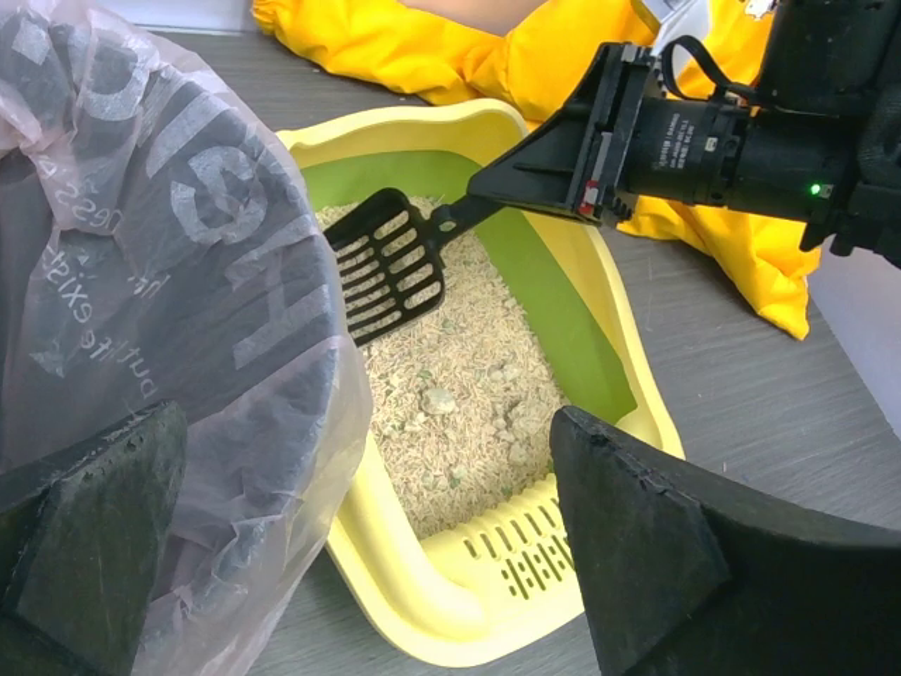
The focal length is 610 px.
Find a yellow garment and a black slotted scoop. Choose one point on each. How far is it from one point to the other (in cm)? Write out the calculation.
Yellow garment: pixel (375, 41), depth ≈ 61.4 cm
Black slotted scoop: pixel (387, 242), depth ≈ 46.3 cm
Gap in the image plane ≈ 22.9 cm
Depth gap = 61.4 - 46.3 = 15.1 cm
Distance = sqrt(gap in the image plane^2 + depth gap^2) = sqrt(22.9^2 + 15.1^2) = 27.4 cm
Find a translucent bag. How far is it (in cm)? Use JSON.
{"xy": [59, 264], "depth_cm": 24.6}
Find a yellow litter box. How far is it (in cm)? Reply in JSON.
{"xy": [470, 592], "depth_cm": 34.0}
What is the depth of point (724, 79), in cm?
32.7
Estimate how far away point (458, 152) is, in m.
0.486
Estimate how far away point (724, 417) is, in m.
0.595
